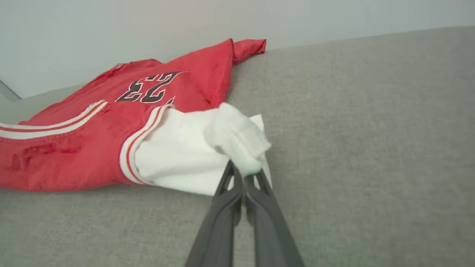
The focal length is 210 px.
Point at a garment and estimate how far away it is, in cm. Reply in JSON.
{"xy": [67, 151], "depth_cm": 20.5}
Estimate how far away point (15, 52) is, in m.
0.626
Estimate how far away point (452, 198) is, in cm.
12.8
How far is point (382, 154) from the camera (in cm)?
15.7
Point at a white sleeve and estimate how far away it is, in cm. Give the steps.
Position in the image: (181, 157)
Edge pixels: (198, 111), (206, 194)
Apparent size = sqrt((206 - 198)**2 + (194 - 111)**2) = 83 px
Actual size ~ 5.9 cm
Depth = focal length * actual size / apparent size = 210 * 5.9 / 83 = 14.9 cm
